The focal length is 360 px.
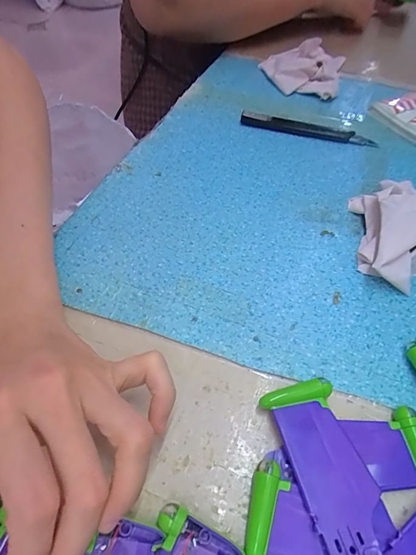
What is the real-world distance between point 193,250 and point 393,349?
16.0 cm

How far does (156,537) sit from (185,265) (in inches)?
6.72

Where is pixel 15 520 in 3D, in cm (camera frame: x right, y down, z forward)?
(-7.1, 8.9, 13.2)

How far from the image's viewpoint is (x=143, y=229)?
0.297 metres

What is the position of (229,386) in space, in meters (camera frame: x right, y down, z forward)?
(0.013, 0.068, 0.223)

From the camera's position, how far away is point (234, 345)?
23.9cm

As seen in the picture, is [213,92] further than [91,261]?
Yes

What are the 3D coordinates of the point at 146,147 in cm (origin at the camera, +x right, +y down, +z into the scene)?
(-6.4, -13.4, 36.9)

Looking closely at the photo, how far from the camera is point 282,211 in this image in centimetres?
31.6

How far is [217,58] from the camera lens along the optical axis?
0.489m

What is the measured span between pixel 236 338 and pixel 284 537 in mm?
111

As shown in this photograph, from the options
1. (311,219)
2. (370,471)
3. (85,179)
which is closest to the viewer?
(370,471)

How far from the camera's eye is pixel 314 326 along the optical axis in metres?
0.248

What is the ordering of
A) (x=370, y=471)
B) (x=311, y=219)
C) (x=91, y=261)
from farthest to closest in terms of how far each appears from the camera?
(x=311, y=219), (x=91, y=261), (x=370, y=471)

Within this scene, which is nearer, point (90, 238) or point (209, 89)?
point (90, 238)

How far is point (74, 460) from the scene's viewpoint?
148 mm

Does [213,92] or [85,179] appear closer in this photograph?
[213,92]

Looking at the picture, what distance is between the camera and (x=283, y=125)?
387mm

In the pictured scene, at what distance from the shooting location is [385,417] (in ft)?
0.689

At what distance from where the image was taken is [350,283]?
0.890 ft

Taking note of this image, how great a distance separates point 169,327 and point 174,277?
0.140 ft

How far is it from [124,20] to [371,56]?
395 millimetres

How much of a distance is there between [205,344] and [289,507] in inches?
4.00
